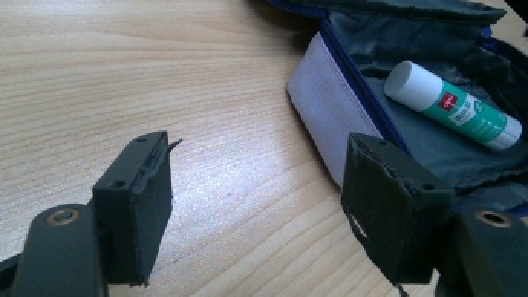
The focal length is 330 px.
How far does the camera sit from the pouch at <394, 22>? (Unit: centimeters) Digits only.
22.9
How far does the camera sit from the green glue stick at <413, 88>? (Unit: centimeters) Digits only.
21.2
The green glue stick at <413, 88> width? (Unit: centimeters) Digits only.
2.4
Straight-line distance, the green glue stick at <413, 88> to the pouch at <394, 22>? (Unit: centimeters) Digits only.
5.2
